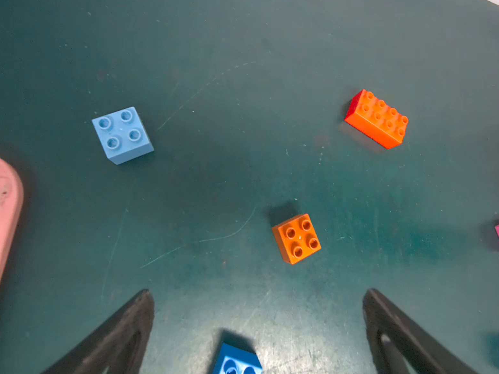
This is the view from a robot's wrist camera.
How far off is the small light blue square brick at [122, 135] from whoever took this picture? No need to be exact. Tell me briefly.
17cm, roughly.
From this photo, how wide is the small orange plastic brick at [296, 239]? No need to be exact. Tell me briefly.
About 3cm.
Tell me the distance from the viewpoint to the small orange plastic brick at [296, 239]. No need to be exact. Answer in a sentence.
Its depth is about 19cm.
